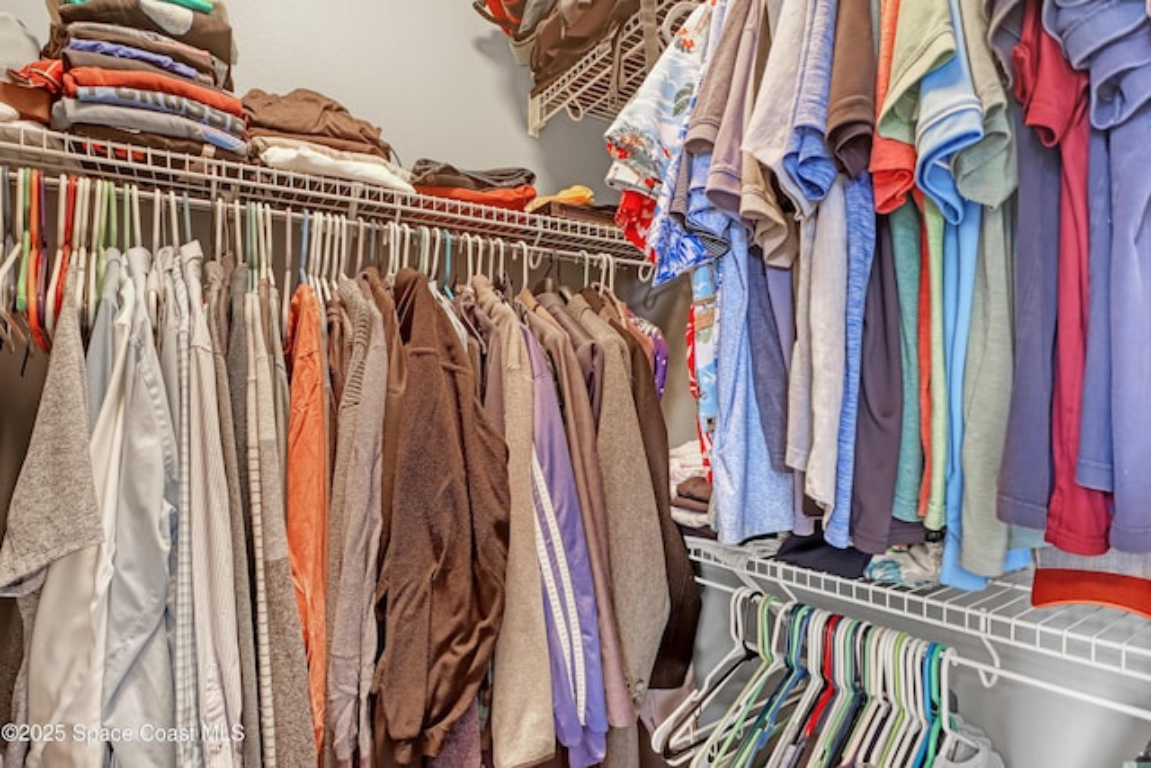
Based on the photo, the length of the hanging garment at (x=308, y=493) is estimated at 0.7 meters.
The distance separating the folded gray shirt at (x=142, y=123) and the white plastic hanger at (x=711, y=678) is roughly 1.3 meters.
From the viewpoint of this photo, the white plastic hanger at (x=711, y=678) is 1.4 meters away.
